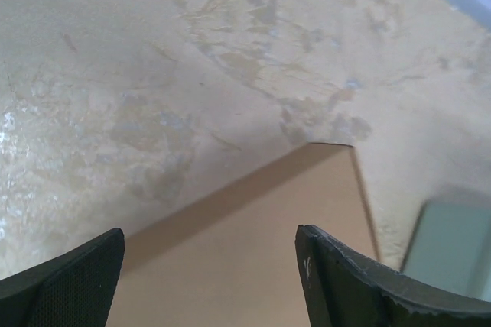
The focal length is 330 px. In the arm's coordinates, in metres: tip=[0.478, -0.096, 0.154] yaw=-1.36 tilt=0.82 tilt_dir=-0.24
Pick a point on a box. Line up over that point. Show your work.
Box: pixel (209, 301)
Where the gripper would land: (148, 185)
Gap right in the image: about 0.031 m
Gap up in the image: about -0.081 m
Image right, in the arm's axes = (cos(yaw), sin(yaw)) = (cos(-1.36), sin(-1.36)) = (0.209, -0.978)
Image up, in the arm's axes = (-sin(yaw), cos(yaw)) = (0.978, 0.209)
Move = gap right * image right + gap up * image up = 0.031 * (0.209, -0.978) + (-0.081) * (0.978, 0.209) = (-0.073, -0.047) m
Target = tip + move = (0.478, -0.096) + (-0.073, -0.047) = (0.405, -0.143) m
Distance to move = sqrt((-0.073)^2 + (-0.047)^2) = 0.087 m
Already lined up (within 0.02 m)? 0.087 >= 0.02, so no
